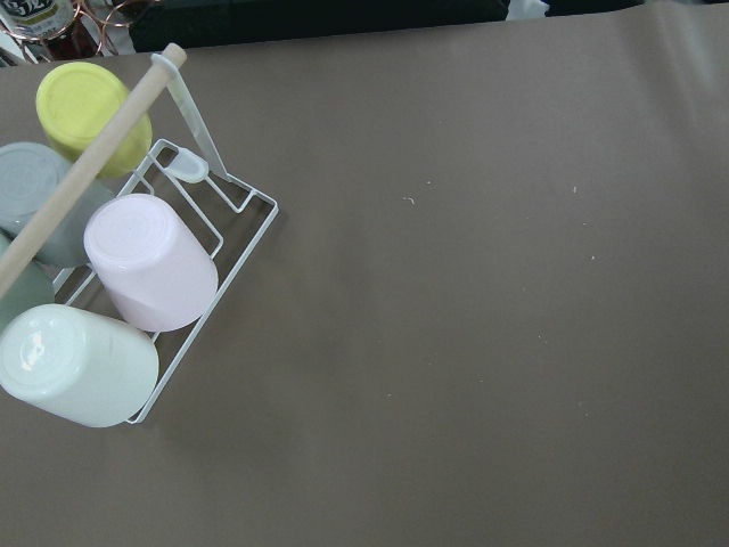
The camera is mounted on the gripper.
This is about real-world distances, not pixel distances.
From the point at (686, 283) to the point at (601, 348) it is 111 mm.
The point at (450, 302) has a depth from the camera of 491 mm.
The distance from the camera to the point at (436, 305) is 489 mm.
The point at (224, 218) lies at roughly 496 mm from the camera.
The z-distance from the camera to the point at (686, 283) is 509 mm.
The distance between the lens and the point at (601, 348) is 488 mm.
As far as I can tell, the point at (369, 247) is 499 mm from the camera.
